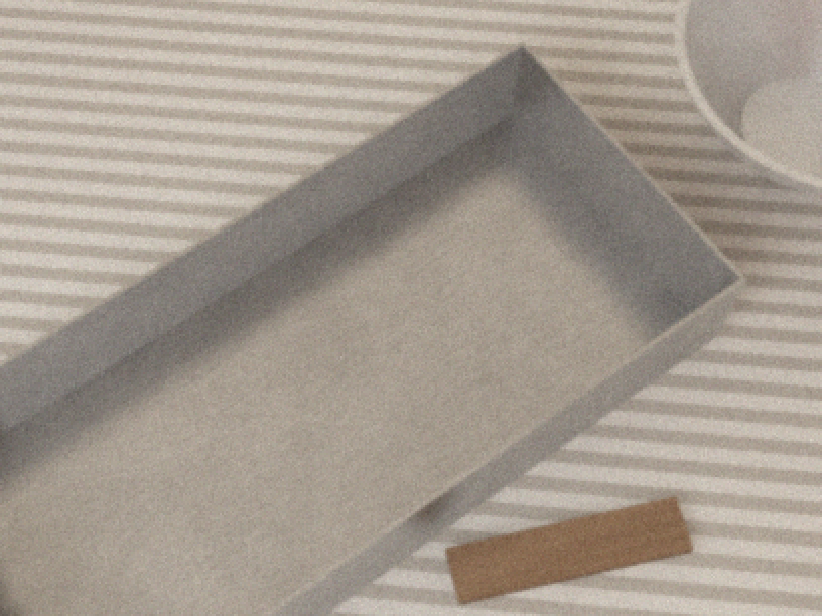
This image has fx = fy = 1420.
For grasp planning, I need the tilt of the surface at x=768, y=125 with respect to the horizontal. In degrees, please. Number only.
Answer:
0
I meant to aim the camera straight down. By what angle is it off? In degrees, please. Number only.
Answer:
25
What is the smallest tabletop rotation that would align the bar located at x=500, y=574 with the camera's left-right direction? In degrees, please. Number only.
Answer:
14
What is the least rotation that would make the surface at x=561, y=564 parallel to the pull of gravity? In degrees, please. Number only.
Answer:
90
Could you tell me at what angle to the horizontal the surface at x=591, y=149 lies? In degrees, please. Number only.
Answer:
90
